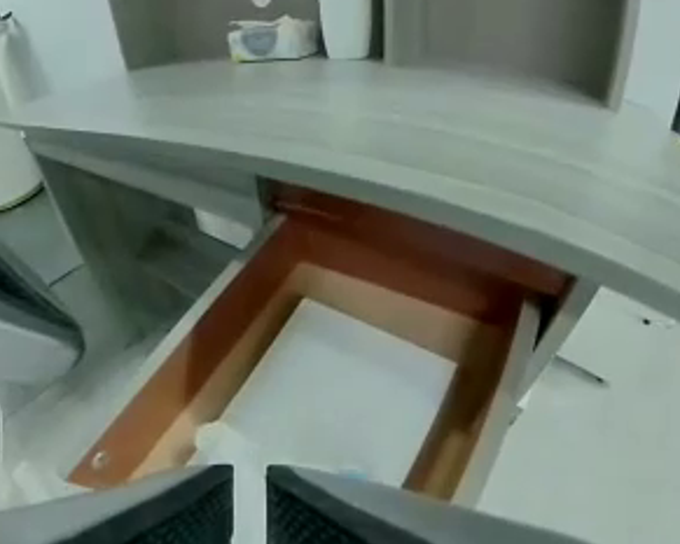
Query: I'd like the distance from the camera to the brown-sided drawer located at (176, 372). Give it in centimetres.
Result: Measured from the camera, the brown-sided drawer located at (176, 372) is 20.2 centimetres away.
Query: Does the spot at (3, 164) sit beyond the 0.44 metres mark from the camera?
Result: yes
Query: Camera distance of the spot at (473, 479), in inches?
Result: Seen from the camera, the spot at (473, 479) lies at a depth of 5.8 inches.
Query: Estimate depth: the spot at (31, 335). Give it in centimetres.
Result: The camera is separated from the spot at (31, 335) by 9.3 centimetres.
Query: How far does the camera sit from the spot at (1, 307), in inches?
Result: In this image, the depth of the spot at (1, 307) is roughly 3.4 inches.
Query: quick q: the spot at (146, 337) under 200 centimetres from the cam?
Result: yes
